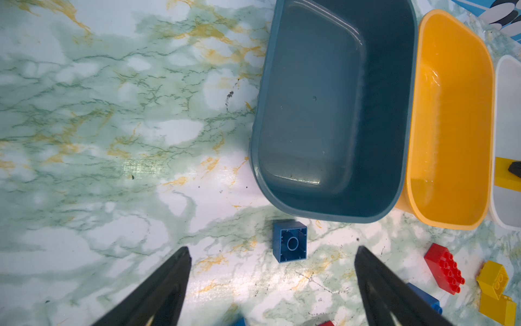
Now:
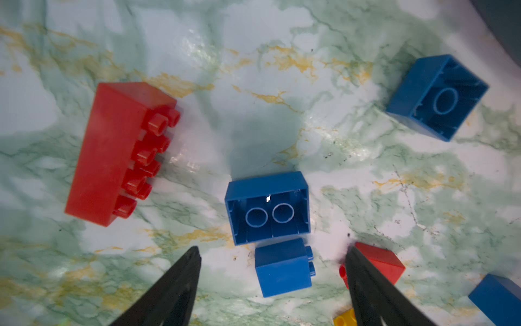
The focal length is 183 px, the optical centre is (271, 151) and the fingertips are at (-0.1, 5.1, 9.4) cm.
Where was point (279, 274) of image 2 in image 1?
out of view
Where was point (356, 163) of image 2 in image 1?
[274, 286]
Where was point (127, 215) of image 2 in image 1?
out of view
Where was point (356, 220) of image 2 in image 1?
[295, 318]
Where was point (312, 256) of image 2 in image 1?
out of view
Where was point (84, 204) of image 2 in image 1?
out of view
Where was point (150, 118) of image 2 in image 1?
out of view
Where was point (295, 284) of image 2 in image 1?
out of view
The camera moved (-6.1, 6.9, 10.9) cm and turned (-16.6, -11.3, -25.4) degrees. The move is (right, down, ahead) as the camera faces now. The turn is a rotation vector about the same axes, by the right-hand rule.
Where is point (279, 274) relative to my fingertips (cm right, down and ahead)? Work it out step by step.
Same point in image 1: out of view, so can't triangulate
Estimated depth ≈ 13.4 cm
Right of the camera ≈ 0.6 cm
Down from the camera ≈ 8.5 cm
Offset = (right, down, depth) − fingertips = (0.6, 8.5, 13.4) − (-0.1, 5.1, 9.4) = (0.7, 3.4, 4.0) cm
Between the fingers? no
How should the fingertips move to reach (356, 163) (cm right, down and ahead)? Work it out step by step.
Same point in image 1: (274, 286)
Lens distortion: small
With the camera's turn undone = (274, 286) rotated by (16.6, 11.3, 25.4) degrees = (267, 215)
Parallax in x = 267 − 356 = -89 px
Pixels from centre = 267 − 271 = -4 px
Depth = (focal length × move right − pixels from centre × move ahead) / parallax = (183 × (-6.1) − (-4) × 10.9) / (-89) = (-1116.3 − (-43.6)) / (-89) = -1072.7 / (-89) = 12.1 cm
Right of the camera = (x − centre x) × depth / focal length = (356 − 271) × 12.1 / 183 = 5.6 cm
Down from the camera = (y − centre y) × depth / focal length = (163 − 151) × 12.1 / 183 = 0.8 cm
Offset = (right, down, depth) − fingertips = (5.6, 0.8, 12.1) − (-0.1, 5.1, 9.4) = (5.7, -4.3, 2.7) cm
Between the fingers? no
